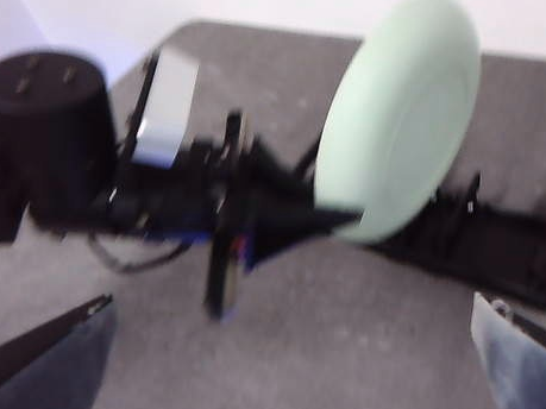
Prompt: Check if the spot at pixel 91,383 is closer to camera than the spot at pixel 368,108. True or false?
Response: true

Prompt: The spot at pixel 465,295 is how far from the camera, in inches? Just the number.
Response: 23.6

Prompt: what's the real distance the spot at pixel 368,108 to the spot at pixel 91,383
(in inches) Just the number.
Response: 11.2

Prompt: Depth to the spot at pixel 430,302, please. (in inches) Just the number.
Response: 23.8

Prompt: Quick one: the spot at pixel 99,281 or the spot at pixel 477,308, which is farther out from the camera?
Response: spot at pixel 99,281

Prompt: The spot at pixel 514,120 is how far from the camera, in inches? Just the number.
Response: 29.7

